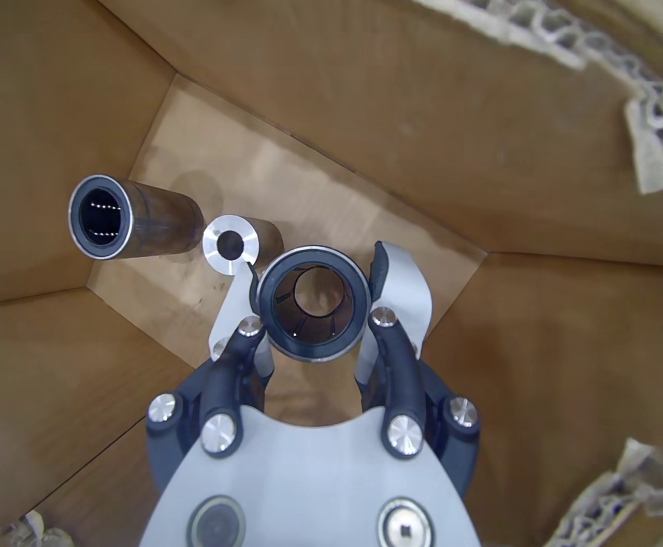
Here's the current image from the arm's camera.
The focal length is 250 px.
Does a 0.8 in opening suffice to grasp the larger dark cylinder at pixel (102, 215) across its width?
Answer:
No.
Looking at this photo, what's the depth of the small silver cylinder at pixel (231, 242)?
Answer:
6.3 in.
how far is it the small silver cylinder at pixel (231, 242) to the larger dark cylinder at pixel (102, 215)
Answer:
3.5 in.
